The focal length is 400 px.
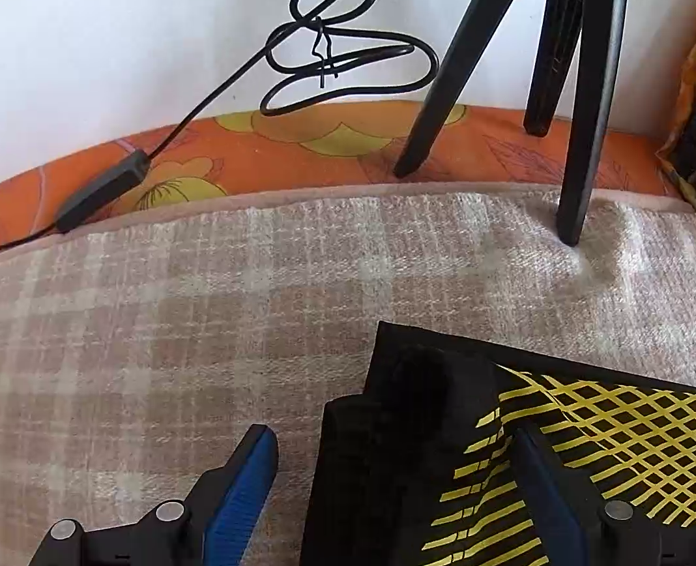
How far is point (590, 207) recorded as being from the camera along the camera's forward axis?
0.18 metres

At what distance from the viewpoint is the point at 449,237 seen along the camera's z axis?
0.553 feet

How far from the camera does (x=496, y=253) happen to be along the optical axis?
16.4cm

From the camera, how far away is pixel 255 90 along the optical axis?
0.23 meters

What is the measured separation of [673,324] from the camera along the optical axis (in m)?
0.14

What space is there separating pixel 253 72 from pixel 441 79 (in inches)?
4.84

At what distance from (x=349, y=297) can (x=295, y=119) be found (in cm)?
13.7

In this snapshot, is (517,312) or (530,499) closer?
(530,499)

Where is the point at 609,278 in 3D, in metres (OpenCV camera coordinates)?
(0.120, -0.005, 0.157)

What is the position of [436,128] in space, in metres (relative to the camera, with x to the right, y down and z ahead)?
(0.040, -0.074, 0.176)

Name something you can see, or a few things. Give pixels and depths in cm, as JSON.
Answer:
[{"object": "plaid bed blanket", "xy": [109, 361], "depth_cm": 14.0}]

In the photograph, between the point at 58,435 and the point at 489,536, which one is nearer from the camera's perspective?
the point at 489,536

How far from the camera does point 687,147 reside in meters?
0.20

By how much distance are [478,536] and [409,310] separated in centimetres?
8.4

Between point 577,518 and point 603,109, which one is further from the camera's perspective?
point 603,109

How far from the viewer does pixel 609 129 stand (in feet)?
0.80

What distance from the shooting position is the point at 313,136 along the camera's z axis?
0.22 metres

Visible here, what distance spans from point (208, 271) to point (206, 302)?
0.01m
